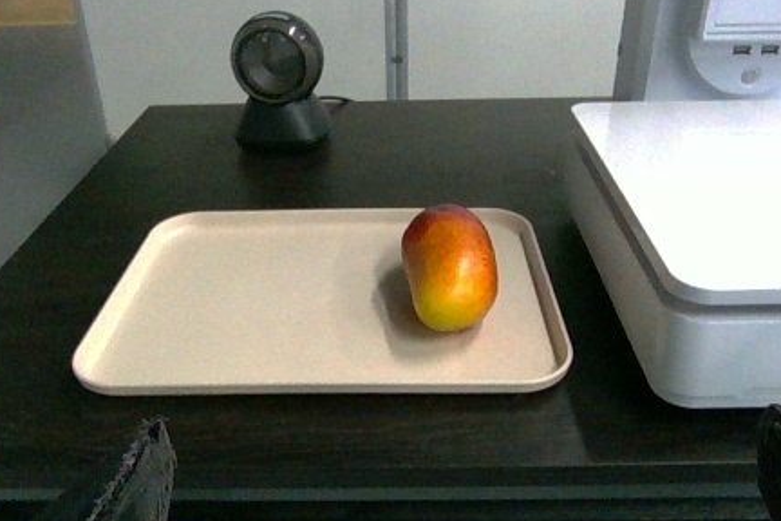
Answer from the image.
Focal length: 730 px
Who is nearer to the camera, the round black barcode scanner or the beige tray?
the beige tray
how far between the round black barcode scanner and the dark checkout counter
around 14.9 in
Let me know the depth of the dark red mango.
around 17.5 in
i need the depth for the dark checkout counter
around 18.2 in
What width must the gripper clear to close on the dark red mango?
around 2.3 in
